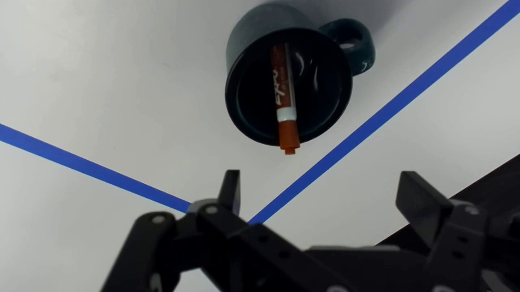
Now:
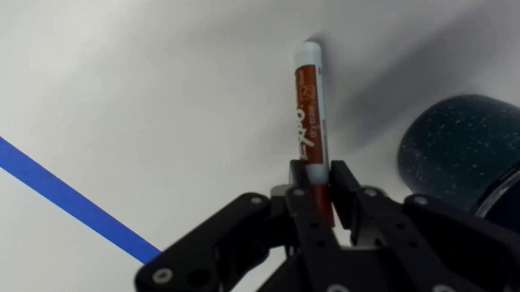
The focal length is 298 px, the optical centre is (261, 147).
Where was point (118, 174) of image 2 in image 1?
[28, 104]
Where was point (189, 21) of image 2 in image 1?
out of view
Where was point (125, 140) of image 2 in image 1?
[18, 75]
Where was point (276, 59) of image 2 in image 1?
out of view
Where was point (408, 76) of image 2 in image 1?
out of view
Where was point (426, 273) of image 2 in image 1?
on the gripper
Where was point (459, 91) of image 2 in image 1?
out of view
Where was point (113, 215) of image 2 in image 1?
[41, 137]
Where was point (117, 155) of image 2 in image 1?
[18, 89]
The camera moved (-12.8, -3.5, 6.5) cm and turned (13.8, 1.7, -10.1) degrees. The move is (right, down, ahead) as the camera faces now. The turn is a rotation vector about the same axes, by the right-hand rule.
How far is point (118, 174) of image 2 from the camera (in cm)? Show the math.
In image 1: (28, 104)
Lens distortion: small
With the camera's turn undone = (28, 104) rotated by (-13.8, -1.7, 10.1) degrees = (24, 135)
Disparity in x = 24 - 118 = -94 px
Pixels from centre = 24 - 261 = -237 px
Depth = (focal length * move right - pixels from centre * move ahead) / disparity = (298 * (-12.8) - (-237) * 6.5) / (-94) = (-3814.4 - (-1540.5)) / (-94) = -2273.9 / (-94) = 24.2 cm
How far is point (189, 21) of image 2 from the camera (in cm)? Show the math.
In image 1: out of view, so can't triangulate
Estimated depth ~ 19.3 cm
